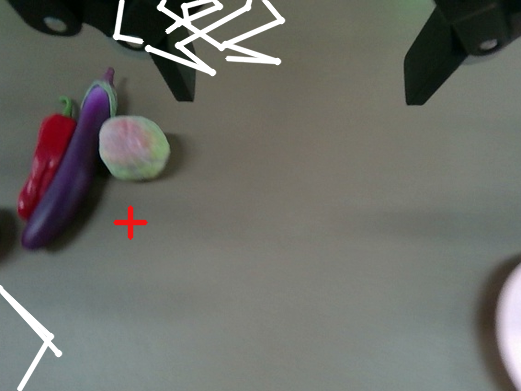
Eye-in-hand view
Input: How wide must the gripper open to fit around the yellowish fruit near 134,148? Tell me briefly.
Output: The true width of the yellowish fruit near 134,148 is 78 mm.
